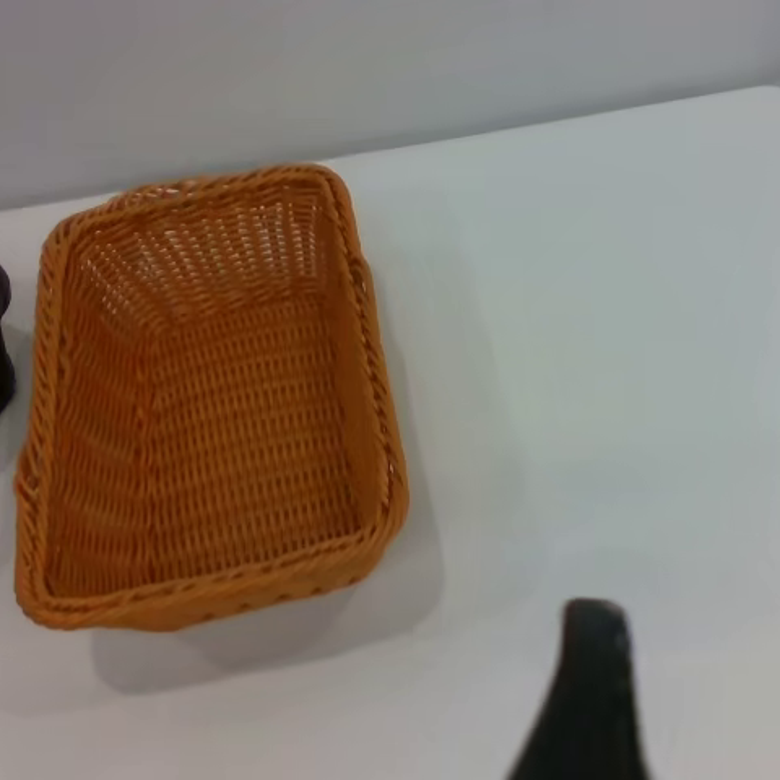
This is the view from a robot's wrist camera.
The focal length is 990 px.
the brown basket at column 210, row 467 real width: 0.194 m.
the brown basket at column 210, row 467 depth value: 0.601 m.
